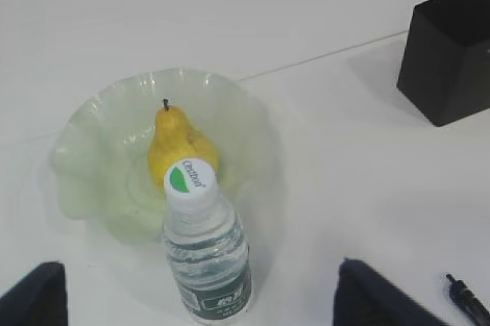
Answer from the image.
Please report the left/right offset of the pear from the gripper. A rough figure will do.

left 14 mm

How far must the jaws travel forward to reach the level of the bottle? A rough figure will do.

189 mm

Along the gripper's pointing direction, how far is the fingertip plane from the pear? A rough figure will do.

348 mm

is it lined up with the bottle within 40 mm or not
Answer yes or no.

no

